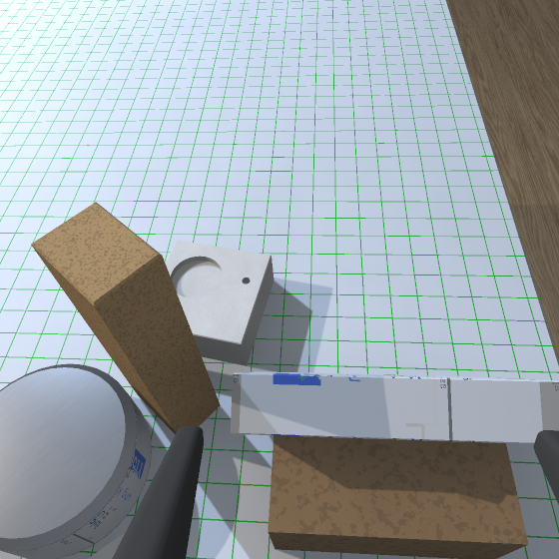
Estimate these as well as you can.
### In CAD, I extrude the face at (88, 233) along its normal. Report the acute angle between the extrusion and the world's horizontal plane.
approx. 90°

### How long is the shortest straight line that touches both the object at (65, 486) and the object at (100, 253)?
approx. 0.4 centimetres

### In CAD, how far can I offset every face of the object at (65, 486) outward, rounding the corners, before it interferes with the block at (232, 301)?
approx. 3.2 centimetres

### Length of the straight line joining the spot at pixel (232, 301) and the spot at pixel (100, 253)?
approx. 11.9 centimetres

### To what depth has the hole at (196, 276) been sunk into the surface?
approx. 0.4 centimetres

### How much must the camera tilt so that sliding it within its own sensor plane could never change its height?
approx. 37°

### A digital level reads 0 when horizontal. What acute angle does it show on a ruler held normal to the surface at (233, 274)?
approx. 90°

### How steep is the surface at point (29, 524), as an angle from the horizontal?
approx. 0°

